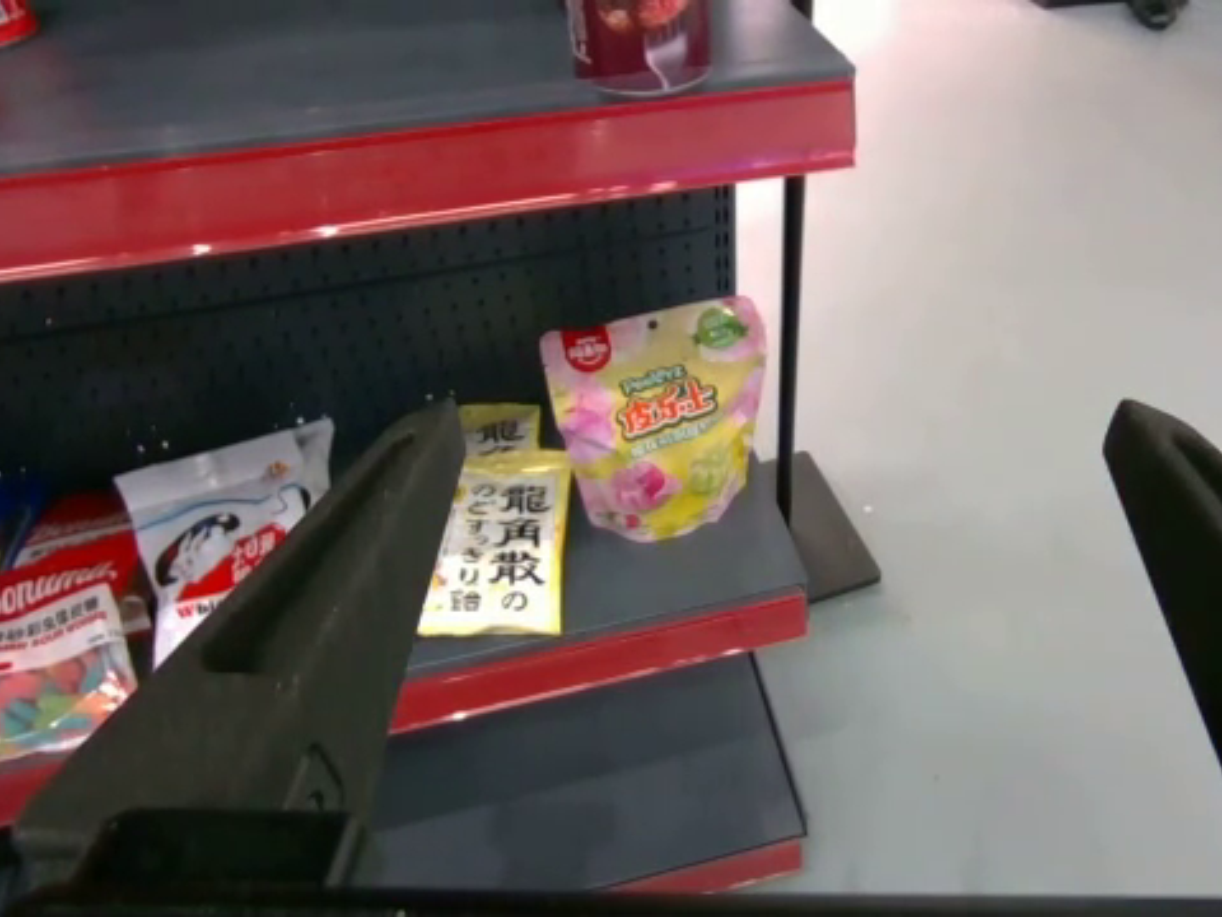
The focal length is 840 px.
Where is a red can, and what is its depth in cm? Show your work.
Location: (642, 39)
Edges: (574, 48), (709, 48)
Apparent size = 709 − 574 = 135 px
True size ≈ 6.0 cm
Depth = focal length × true size ÷ apparent size = 840 × 6.0 ÷ 135 = 37.3 cm
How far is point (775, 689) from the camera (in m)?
1.223
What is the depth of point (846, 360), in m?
1.733
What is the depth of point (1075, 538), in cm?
140.5
